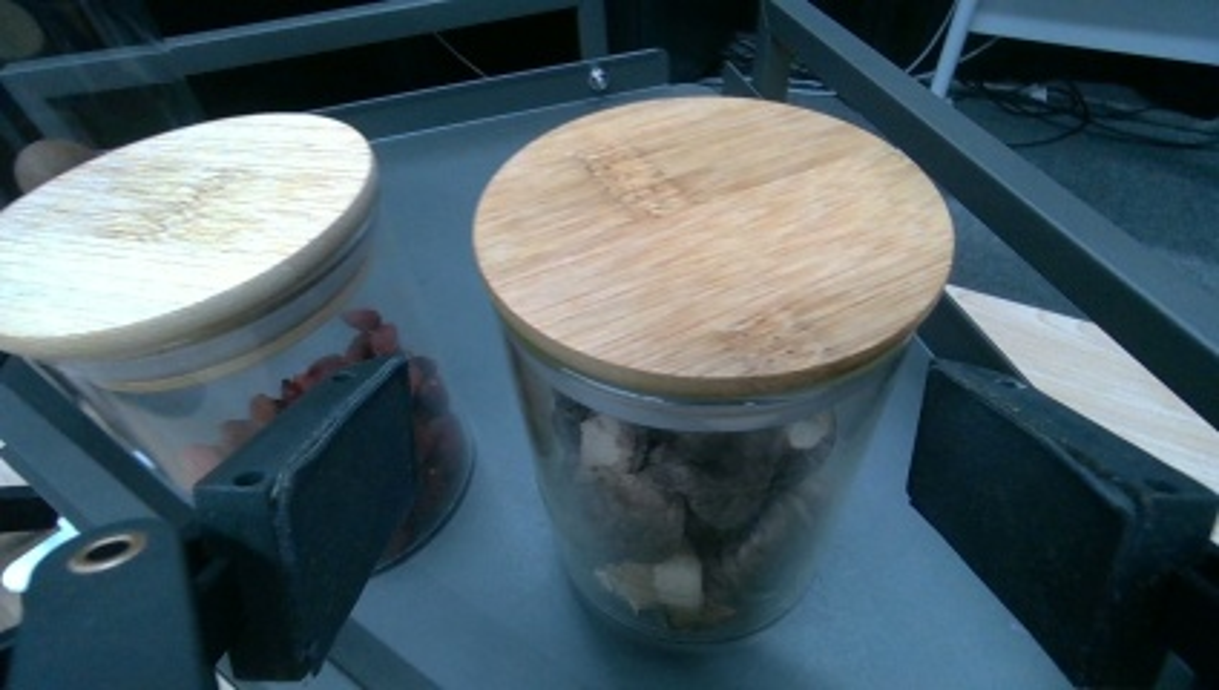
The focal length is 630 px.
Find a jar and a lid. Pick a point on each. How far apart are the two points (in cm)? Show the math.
Jar: pixel (205, 286), depth ≈ 8.9 cm
Lid: pixel (714, 237), depth ≈ 8.6 cm
Difference in the image plane ≈ 7.2 cm
Depth difference = 8.9 − 8.6 = 0.3 cm
Distance = √(difference in the image plane² + depth difference²) = √(7.2² + 0.3²) = 7.2 cm
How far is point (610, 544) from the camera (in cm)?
10.9
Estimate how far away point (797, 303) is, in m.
0.076
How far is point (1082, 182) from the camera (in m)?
1.407
